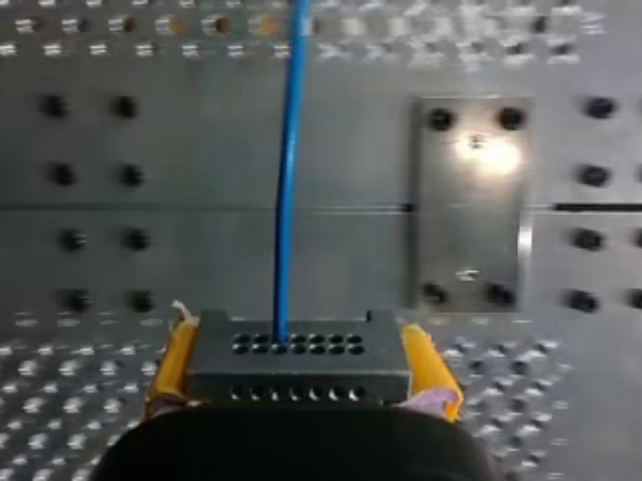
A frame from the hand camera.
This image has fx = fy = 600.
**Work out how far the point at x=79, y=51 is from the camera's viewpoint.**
It's about 262 mm away.

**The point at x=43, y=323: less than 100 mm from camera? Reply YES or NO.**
NO.

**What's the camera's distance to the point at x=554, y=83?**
I'd estimate 277 mm.

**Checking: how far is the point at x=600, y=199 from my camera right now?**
Looks like 290 mm.

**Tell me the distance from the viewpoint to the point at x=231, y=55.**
The camera is 266 mm from the point at x=231, y=55.

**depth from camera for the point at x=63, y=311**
Roughly 285 mm.

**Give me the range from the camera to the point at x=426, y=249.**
That's 286 mm.

